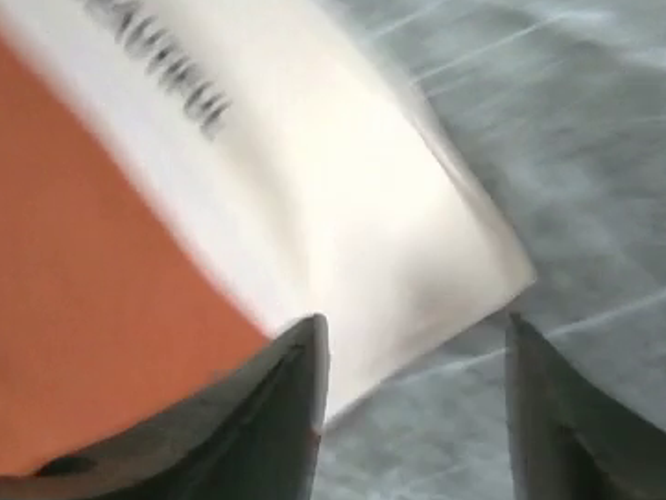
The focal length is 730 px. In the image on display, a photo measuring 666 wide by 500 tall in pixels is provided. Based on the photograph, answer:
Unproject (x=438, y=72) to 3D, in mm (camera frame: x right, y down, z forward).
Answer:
(27, -45, 181)

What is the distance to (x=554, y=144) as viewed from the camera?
18.0 centimetres

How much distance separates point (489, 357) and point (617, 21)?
97mm

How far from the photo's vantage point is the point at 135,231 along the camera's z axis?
213 mm

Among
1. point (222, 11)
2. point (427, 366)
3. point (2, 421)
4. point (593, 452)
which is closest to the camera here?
point (593, 452)

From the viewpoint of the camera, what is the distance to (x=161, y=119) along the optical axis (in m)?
0.201

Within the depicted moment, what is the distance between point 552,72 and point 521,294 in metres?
0.060

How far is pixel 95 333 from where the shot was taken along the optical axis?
227 millimetres

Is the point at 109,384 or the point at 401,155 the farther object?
the point at 109,384

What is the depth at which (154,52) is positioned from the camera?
0.195m

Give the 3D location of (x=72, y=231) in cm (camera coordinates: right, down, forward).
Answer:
(-7.2, -0.5, 21.7)

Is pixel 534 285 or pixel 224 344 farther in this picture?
pixel 224 344

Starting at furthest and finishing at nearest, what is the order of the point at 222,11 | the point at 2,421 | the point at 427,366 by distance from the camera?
1. the point at 2,421
2. the point at 427,366
3. the point at 222,11

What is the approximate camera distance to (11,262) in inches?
8.83

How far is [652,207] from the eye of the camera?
7.09 inches

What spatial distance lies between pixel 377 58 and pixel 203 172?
0.057 meters

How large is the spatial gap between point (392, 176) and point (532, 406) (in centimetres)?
9.3

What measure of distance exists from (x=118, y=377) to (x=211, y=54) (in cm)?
10.3

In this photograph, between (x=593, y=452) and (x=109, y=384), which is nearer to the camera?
(x=593, y=452)

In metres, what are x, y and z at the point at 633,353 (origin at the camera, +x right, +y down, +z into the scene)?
(0.084, 0.029, 0.194)

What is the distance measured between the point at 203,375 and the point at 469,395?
8.0 cm

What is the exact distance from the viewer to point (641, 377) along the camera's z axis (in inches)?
7.73

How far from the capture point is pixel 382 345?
21.0 centimetres
